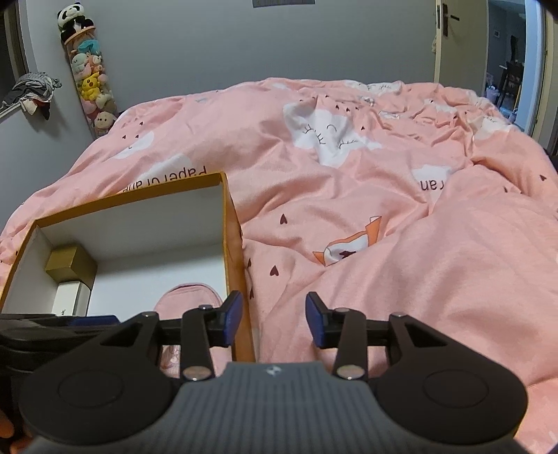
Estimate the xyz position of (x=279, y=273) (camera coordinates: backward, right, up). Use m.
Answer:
(-0.294, 0.006, -0.043)

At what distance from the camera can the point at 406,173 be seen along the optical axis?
1.241 feet

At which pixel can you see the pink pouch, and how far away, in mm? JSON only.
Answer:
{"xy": [188, 297], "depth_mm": 250}

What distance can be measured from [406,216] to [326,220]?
4.66 inches

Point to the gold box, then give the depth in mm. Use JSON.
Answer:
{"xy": [69, 265], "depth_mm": 276}

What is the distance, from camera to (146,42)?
4.467 feet

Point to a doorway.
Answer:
(506, 63)

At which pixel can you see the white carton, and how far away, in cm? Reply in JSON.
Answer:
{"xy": [69, 297], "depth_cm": 27.5}

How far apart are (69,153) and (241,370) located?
2.127 m

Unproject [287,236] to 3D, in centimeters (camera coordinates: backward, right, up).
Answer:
(-33.0, 1.7, -0.2)

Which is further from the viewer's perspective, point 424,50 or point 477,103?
point 424,50

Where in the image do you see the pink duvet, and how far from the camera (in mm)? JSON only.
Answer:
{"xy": [383, 216], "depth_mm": 325}

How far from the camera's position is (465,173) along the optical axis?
33.9cm

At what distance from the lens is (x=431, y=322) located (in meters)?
0.138

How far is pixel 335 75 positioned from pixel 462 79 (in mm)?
1074

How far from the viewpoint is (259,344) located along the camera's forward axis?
239 millimetres

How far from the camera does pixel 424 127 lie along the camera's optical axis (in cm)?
56.5

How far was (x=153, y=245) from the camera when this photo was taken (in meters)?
0.340

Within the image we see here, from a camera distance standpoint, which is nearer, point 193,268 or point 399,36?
point 193,268

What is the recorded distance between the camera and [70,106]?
1.350m

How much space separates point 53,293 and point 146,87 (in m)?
1.949
